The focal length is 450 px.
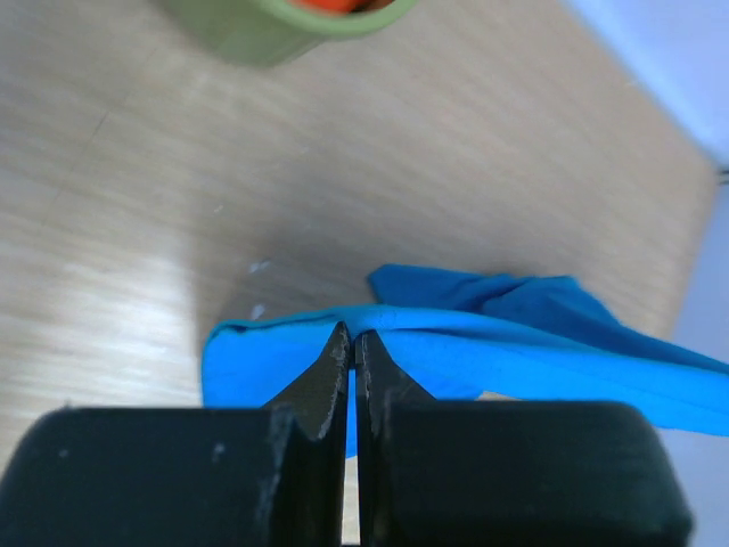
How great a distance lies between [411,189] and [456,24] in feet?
0.61

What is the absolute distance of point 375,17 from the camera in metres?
0.25

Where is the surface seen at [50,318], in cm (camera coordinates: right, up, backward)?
(-23.5, -3.2, -33.0)

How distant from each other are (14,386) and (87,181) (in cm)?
16.0

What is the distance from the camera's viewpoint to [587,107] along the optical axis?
60.8 centimetres

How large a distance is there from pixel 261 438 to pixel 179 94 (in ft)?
1.26

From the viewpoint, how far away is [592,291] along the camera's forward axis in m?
0.67

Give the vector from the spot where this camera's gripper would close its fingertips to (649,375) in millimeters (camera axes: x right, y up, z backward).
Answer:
(143, -31, -69)

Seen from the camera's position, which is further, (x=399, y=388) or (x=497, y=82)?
(x=497, y=82)

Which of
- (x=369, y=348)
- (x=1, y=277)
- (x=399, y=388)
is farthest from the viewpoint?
(x=1, y=277)

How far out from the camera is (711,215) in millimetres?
845

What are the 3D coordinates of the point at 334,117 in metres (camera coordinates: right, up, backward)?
(-0.030, 0.150, -0.424)

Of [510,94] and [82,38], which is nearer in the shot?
[82,38]

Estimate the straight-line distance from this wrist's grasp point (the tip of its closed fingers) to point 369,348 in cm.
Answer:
3.1

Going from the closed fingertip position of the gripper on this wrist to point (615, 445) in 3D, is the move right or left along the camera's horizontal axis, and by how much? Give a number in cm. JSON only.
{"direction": "right", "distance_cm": 2.2}

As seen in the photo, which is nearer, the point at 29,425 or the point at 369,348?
the point at 369,348

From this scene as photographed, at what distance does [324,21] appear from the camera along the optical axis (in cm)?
24.1

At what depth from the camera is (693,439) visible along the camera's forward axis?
77.7cm

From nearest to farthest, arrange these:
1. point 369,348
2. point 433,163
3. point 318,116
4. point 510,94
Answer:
1. point 369,348
2. point 318,116
3. point 433,163
4. point 510,94

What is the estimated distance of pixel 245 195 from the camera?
0.39 metres

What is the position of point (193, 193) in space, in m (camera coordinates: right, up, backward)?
(-0.143, 0.069, -0.369)

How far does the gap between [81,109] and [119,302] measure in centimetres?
14.6

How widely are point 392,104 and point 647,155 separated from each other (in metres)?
0.48

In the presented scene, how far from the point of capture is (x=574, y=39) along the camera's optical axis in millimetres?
579

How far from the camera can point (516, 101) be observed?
1.772 ft

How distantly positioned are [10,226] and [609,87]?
2.345 feet

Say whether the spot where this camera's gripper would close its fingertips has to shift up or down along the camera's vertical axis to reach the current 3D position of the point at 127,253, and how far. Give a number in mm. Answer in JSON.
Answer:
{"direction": "up", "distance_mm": 36}
